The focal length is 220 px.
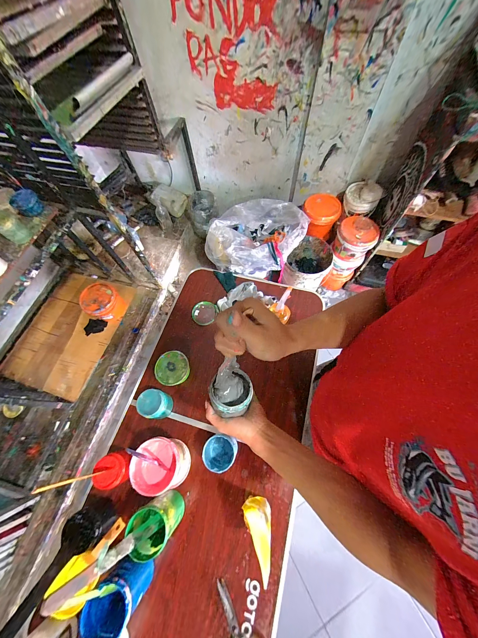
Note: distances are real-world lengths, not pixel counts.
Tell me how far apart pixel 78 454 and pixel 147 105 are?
1.775 metres

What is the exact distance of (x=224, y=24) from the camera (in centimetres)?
89.8

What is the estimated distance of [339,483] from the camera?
35.3 cm

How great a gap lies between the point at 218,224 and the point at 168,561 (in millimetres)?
1456

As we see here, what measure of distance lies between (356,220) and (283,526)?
4.652 ft

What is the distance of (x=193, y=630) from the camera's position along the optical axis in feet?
1.750

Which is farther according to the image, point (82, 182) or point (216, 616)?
point (82, 182)

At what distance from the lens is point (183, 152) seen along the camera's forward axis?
1.453 metres

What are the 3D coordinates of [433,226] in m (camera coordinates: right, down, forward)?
(1.115, -0.531, 1.262)

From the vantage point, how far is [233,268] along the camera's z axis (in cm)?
149.2

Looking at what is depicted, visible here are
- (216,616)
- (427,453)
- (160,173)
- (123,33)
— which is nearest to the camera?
(427,453)

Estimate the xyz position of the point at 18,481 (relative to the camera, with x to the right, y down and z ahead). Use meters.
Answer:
(-1.163, 0.854, 1.163)

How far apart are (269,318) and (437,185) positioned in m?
1.439

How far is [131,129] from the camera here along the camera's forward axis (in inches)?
45.49

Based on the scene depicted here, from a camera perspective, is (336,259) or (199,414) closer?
(199,414)

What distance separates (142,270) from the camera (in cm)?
163.9

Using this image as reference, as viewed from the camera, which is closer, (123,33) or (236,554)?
(236,554)

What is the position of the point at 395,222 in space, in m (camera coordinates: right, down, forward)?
(0.823, -0.506, 1.158)

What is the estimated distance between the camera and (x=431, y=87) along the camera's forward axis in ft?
2.998

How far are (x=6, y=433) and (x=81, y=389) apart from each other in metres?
0.436

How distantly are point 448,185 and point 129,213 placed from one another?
6.596 ft

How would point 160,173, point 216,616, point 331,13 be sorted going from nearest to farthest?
point 216,616 → point 331,13 → point 160,173

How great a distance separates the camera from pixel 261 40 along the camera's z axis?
89.0 cm
